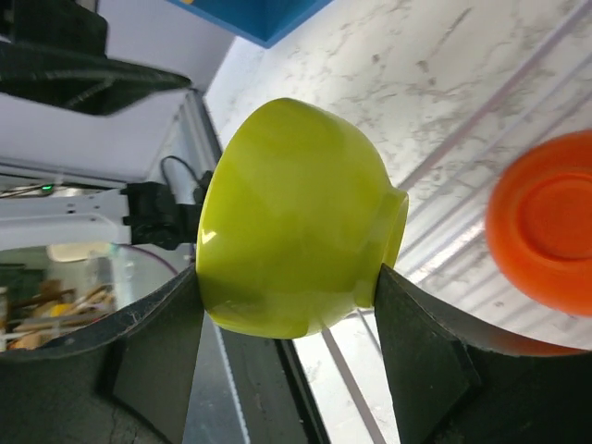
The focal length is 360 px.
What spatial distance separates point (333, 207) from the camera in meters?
0.127

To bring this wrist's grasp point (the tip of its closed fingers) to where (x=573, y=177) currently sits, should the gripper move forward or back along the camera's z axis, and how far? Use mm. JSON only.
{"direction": "forward", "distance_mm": 32}

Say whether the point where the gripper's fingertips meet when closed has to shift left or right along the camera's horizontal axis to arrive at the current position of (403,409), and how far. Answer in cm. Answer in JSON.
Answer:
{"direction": "right", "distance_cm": 3.5}

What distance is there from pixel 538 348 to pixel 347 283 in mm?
72

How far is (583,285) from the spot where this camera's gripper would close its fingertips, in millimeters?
155

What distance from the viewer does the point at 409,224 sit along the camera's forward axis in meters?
0.340

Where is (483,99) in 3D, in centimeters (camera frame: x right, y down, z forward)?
(15.7, -10.2, 29.7)

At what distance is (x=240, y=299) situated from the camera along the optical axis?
0.132 metres

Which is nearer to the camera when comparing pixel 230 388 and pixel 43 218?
pixel 43 218

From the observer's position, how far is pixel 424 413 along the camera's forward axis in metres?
0.092

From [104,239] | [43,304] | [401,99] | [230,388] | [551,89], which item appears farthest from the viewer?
[43,304]

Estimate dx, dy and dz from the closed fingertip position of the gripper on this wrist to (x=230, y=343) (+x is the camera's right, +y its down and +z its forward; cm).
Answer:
(-9.4, 16.2, 39.7)

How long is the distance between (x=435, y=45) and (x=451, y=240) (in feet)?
0.597

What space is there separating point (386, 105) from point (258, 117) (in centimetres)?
26.8

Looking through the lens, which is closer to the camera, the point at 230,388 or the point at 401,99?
the point at 401,99

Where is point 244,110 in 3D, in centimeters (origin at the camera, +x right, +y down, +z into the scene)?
(-7.9, -17.8, 57.4)

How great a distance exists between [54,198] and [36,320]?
4.060 m

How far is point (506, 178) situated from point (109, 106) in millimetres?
242

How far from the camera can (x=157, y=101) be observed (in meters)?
0.737

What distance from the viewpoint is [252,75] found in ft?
1.855

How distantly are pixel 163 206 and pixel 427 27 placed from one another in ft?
1.271

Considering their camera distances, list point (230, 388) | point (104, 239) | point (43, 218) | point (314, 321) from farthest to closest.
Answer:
1. point (230, 388)
2. point (104, 239)
3. point (43, 218)
4. point (314, 321)

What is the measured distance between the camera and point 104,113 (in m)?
0.221

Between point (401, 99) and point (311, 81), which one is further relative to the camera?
point (311, 81)

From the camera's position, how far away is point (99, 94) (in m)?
0.196

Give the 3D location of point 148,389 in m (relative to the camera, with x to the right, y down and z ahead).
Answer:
(-0.036, 0.041, 0.088)

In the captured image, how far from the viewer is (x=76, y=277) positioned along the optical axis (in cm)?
421.2
